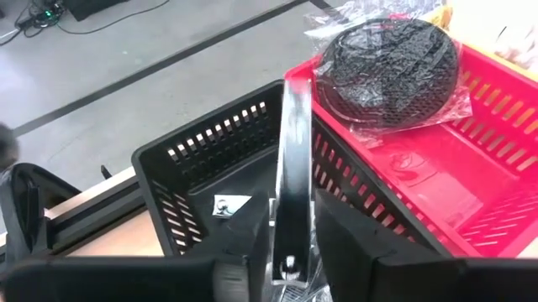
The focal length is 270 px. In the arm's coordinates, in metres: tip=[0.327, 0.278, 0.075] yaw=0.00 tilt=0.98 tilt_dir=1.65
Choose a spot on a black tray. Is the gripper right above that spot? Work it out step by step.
Black tray: at (212, 158)
Where the gripper would land: (295, 200)
Gap right in the image ≈ -0.060 m
Gap up in the image ≈ 0.063 m
Image right, in the arm's axes = (cos(yaw), sin(yaw)) = (cos(0.00), sin(0.00)) = (1.000, 0.000)
Image up, in the arm's axes = (-sin(yaw), cos(yaw)) = (0.000, 1.000)
Move = gap right × image right + gap up × image up = -0.060 × (1.000, 0.000) + 0.063 × (0.000, 1.000) = (-0.060, 0.063) m
New position = tip + move = (0.327, 0.278) + (-0.060, 0.063) = (0.267, 0.341) m
Length of the move = √((-0.060)² + 0.063²) = 0.087 m
Lined up (within 0.02 m)? 0.087 ≥ 0.02, so no
